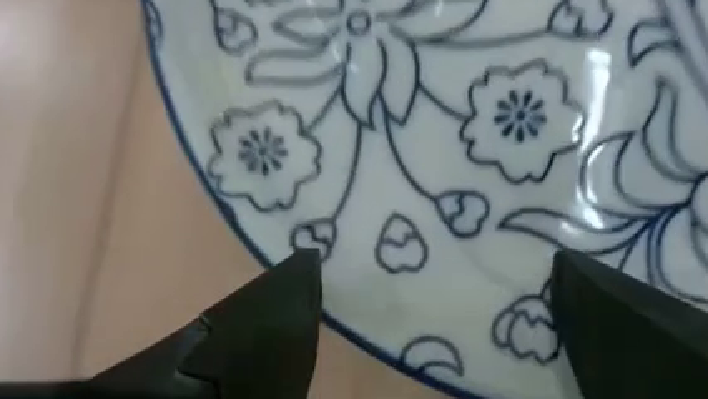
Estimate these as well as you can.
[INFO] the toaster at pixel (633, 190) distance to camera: no toaster in view
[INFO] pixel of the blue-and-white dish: (552, 123)
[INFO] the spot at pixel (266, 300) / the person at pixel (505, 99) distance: not visible
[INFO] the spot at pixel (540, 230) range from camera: 0.108 meters
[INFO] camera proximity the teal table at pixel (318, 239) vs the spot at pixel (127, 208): not in view
